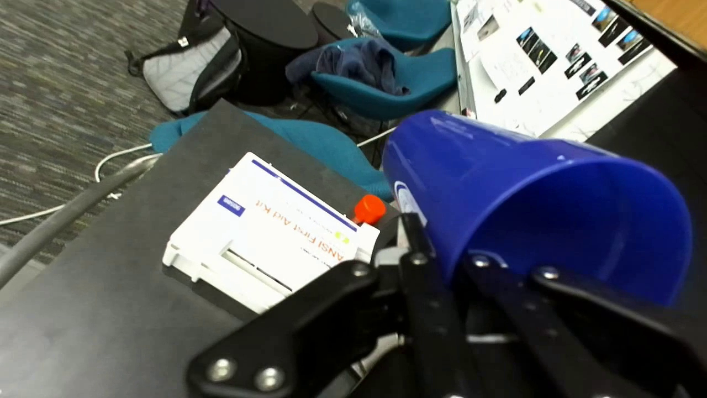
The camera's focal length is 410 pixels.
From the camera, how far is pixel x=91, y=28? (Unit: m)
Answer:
2.091
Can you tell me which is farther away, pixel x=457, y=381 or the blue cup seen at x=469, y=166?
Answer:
blue cup seen at x=469, y=166
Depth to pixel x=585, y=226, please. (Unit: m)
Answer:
0.188
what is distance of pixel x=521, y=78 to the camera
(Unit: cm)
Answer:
113.3
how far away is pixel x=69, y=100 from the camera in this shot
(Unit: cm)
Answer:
173.6
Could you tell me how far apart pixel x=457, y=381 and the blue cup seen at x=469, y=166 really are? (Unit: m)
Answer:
0.094
